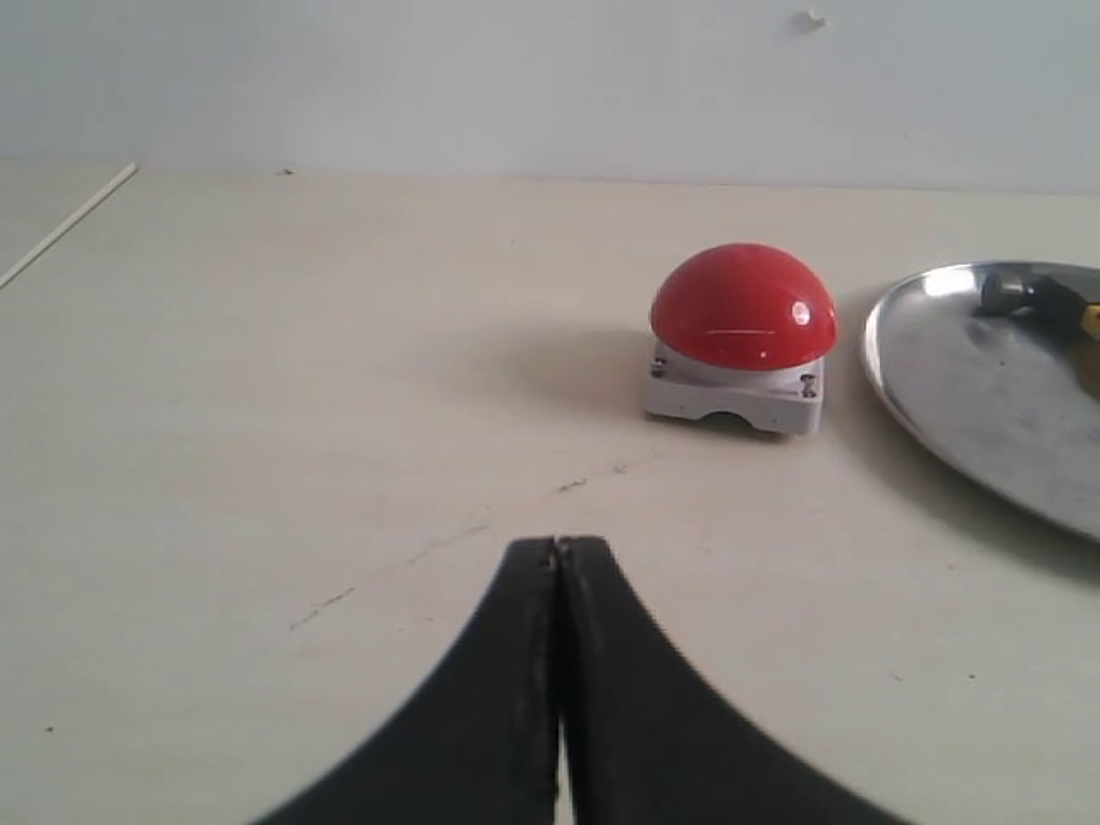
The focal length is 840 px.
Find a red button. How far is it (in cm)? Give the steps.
Pixel: (743, 308)
Opposite edges: (650, 321), (830, 349)
Size in pixels = √((830 - 650)² + (349 - 321)²) = 182 px
Real size ≈ 7.7 cm
Distance from the camera = focal length × real size / size in pixels = 840 × 7.7 / 182 = 35.5 cm
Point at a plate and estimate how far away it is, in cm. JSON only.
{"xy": [980, 389], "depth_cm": 43.4}
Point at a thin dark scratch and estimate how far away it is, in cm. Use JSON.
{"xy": [322, 607], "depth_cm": 32.2}
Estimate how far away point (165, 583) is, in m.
0.332
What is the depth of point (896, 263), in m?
0.562
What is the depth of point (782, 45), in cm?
59.1
